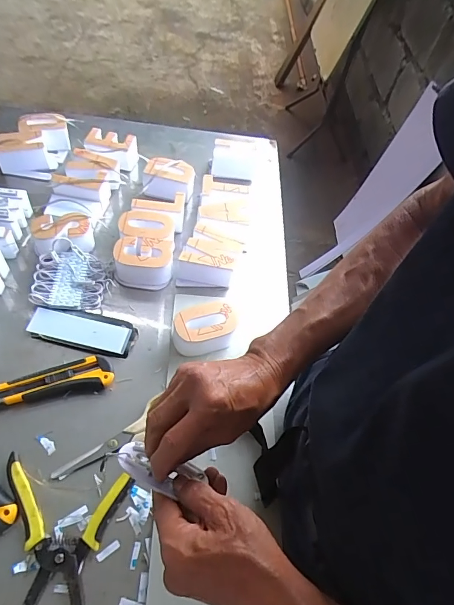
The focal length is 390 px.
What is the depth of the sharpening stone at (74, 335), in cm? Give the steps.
Endpoints: (31, 318), (133, 344)
Actual span ≈ 14.3 cm
Apparent span = √((133 - 31)² + (344 - 318)²) = 105 px
Distance = focal length · actual span / apparent span = 390 · 14.3 / 105 = 53.1 cm
